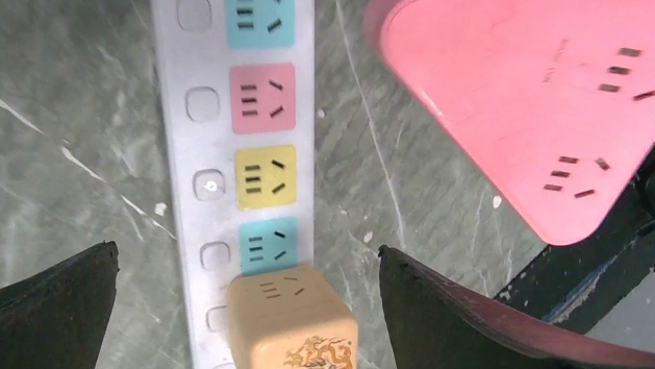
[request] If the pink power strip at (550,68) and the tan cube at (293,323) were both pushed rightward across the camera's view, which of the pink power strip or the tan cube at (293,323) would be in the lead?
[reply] the pink power strip
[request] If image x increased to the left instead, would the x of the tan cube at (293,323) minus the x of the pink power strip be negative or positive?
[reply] positive
